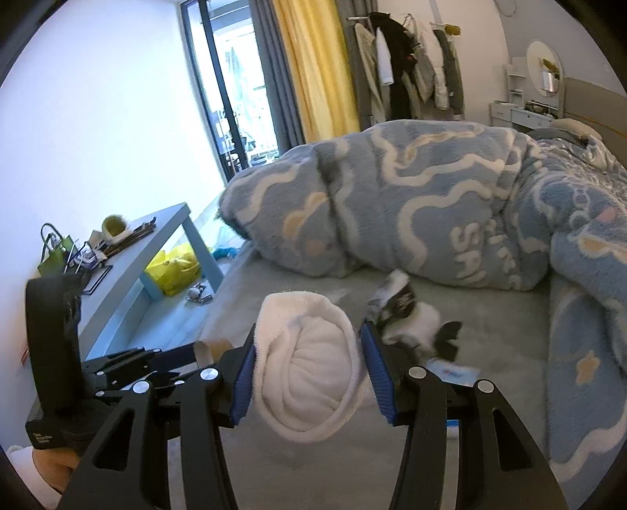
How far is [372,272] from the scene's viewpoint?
0.343 meters

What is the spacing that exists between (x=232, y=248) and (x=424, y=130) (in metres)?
1.167

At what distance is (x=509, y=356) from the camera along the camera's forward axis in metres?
0.188

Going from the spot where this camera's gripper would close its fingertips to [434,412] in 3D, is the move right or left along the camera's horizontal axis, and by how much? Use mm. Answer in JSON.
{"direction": "right", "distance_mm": 34}

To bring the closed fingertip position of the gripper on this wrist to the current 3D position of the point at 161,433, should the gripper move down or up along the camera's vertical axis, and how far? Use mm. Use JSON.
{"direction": "down", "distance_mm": 18}

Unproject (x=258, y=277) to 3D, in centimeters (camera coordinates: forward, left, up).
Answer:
(36.8, 8.4, -1.9)

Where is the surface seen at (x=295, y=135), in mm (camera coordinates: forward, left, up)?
(1673, 132, 999)

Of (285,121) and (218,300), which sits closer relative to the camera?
(218,300)

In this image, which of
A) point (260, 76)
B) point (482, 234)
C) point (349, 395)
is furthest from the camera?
point (260, 76)

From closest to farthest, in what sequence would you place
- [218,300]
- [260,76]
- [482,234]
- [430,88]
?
[482,234] < [218,300] < [430,88] < [260,76]

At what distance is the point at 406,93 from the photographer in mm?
1276

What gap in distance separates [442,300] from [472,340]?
0.070 metres

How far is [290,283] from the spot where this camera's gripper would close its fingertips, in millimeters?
224

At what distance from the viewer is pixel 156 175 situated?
125.6 centimetres

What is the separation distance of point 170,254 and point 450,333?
1.322m

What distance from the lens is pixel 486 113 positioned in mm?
1449

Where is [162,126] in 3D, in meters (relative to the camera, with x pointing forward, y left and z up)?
(1.251, 1.067, 0.976)

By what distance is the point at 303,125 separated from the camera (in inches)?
63.27

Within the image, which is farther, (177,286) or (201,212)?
(201,212)

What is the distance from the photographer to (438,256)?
266 mm

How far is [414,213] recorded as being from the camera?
275 mm

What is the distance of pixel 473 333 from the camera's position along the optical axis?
0.749 ft

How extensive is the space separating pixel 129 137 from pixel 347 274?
1.490 meters

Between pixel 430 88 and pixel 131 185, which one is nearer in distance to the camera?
pixel 131 185

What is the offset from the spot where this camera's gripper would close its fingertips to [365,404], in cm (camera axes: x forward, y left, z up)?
(6.2, -4.7, -9.2)

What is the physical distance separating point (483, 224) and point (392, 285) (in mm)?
169
